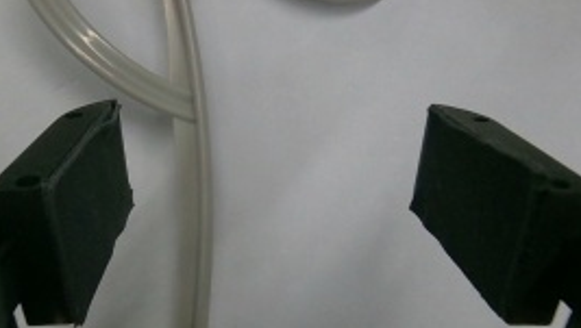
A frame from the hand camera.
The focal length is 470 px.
viewer distance to point (386, 53) (inches) = 6.4
range offset point (408, 196) behind point (94, 166) (inches) = 2.6
camera depth of point (495, 150) (inches) = 3.4
point (216, 98) distance from viewpoint (inches) = 5.6
point (53, 9) camera range (inches) = 4.9
